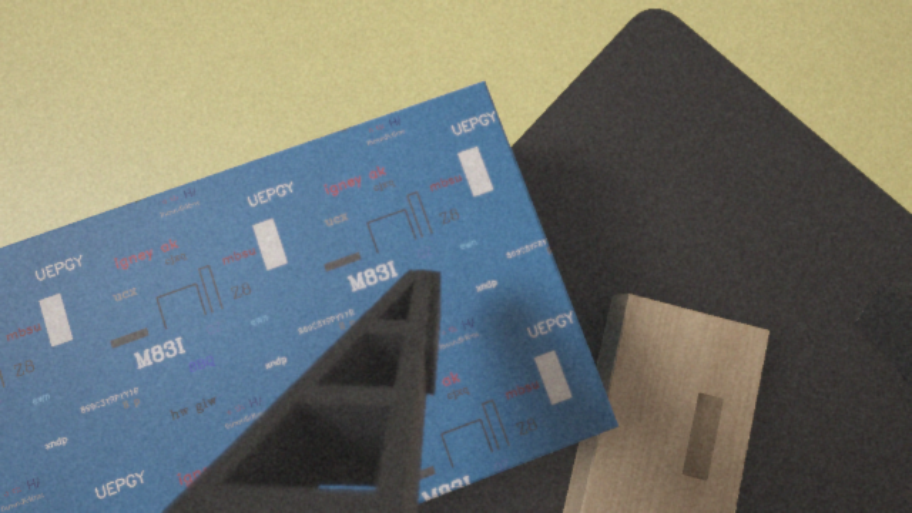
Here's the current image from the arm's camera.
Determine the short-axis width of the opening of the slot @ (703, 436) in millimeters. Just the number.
8
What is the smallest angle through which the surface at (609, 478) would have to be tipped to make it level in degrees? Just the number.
0
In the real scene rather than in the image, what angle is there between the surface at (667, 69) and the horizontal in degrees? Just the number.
0
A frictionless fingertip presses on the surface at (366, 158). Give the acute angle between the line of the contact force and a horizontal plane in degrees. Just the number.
90
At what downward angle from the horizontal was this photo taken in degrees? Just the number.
84
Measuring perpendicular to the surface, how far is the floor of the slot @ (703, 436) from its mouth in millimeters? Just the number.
6
